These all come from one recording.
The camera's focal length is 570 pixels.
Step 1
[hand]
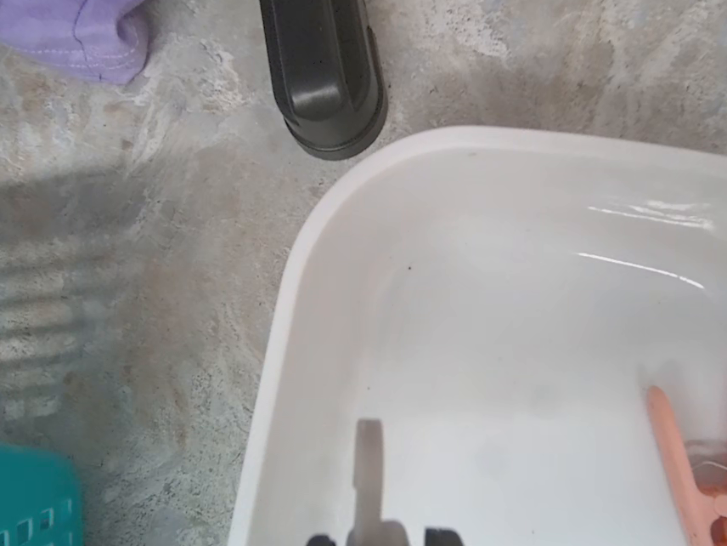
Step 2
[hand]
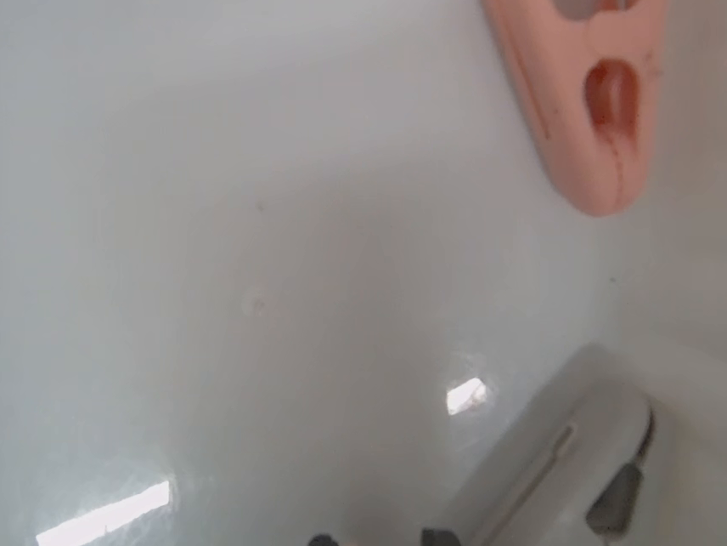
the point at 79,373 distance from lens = 10 cm
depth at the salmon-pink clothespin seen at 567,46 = 8 cm
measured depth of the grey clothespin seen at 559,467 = 10 cm
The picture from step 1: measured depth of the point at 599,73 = 21 cm
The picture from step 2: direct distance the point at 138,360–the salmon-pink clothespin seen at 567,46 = 8 cm
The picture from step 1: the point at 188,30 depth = 25 cm
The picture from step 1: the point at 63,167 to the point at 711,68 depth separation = 5 cm
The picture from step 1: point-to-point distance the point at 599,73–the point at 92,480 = 25 cm
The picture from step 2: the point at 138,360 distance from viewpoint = 10 cm
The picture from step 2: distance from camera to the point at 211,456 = 10 cm
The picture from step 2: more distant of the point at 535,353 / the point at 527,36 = The point at 535,353
